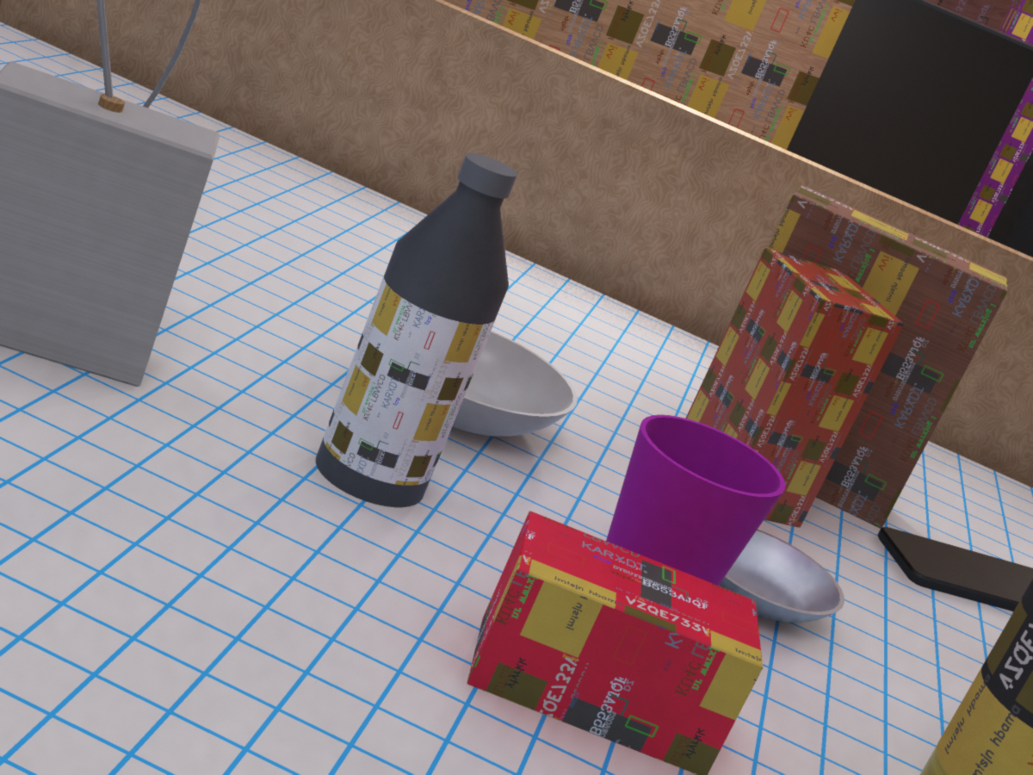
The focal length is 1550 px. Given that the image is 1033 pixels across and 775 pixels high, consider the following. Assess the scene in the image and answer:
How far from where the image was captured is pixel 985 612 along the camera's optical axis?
1077 millimetres

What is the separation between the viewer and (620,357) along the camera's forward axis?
1.282 metres

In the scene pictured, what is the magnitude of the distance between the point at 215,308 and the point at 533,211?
0.479 m

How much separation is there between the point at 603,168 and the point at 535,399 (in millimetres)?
423

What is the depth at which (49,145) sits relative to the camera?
83.1 cm

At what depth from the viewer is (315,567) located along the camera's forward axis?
2.577 feet

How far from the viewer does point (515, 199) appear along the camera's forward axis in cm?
145.8

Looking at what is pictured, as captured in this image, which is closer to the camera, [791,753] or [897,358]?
[791,753]

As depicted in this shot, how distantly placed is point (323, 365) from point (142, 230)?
203 millimetres

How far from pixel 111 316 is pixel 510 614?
308mm

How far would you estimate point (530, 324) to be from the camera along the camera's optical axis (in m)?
1.273

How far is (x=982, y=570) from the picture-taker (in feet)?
3.697

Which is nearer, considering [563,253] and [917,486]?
[917,486]

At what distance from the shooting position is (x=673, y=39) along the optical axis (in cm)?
355.3

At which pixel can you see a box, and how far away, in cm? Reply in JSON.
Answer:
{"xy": [795, 371], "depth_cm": 102.6}

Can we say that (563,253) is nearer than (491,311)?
No

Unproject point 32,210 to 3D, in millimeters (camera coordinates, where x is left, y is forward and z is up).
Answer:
(264, 844, 97)

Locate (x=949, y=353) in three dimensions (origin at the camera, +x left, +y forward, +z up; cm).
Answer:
(-30.8, 110.3, 2.4)
